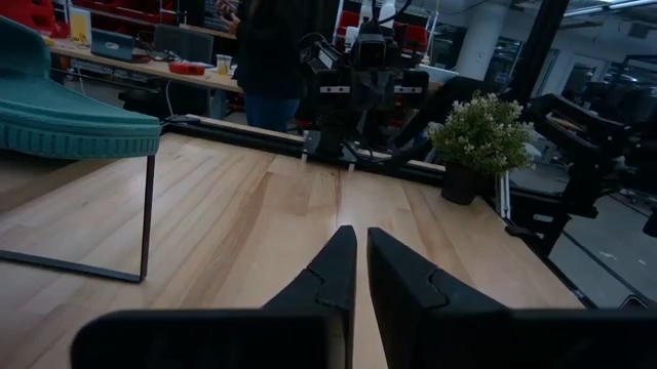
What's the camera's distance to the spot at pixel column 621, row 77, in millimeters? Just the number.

4102

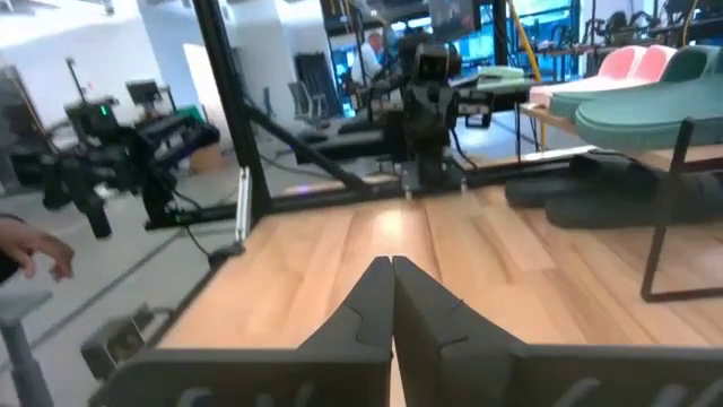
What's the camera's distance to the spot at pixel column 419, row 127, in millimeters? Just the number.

523

